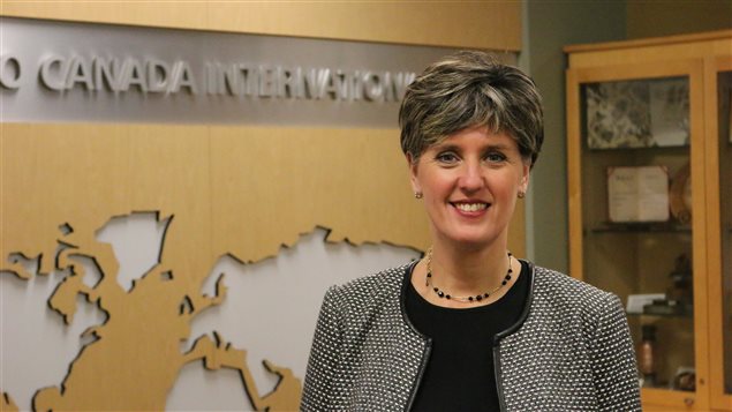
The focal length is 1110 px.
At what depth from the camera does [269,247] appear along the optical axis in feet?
12.7

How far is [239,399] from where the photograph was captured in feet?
12.4

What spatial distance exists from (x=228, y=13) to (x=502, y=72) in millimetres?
2220

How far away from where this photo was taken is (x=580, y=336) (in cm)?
165

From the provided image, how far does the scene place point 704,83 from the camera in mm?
4316

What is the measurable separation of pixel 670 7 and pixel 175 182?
8.41ft

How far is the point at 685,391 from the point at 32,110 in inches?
106

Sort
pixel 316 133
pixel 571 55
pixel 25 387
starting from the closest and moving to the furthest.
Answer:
pixel 25 387, pixel 316 133, pixel 571 55

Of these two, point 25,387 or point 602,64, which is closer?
point 25,387

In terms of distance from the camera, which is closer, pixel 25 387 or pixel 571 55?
pixel 25 387

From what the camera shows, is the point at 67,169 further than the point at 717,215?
No

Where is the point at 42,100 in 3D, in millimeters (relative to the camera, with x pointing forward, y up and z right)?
(3367, 319, -985)

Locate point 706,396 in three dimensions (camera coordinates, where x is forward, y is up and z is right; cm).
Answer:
(431, -74, 132)

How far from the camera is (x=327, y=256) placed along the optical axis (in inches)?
158

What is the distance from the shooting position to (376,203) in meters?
4.17

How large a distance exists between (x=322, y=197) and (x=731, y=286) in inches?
64.7

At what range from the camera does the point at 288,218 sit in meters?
3.91

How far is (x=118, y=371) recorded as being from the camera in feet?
11.5

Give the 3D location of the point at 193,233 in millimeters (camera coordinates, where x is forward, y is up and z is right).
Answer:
(3652, -91, -571)

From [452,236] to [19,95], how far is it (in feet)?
6.77

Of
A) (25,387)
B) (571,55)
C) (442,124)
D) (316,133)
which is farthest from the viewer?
(571,55)

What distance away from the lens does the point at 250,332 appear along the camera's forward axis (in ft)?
12.5

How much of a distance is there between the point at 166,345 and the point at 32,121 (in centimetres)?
83
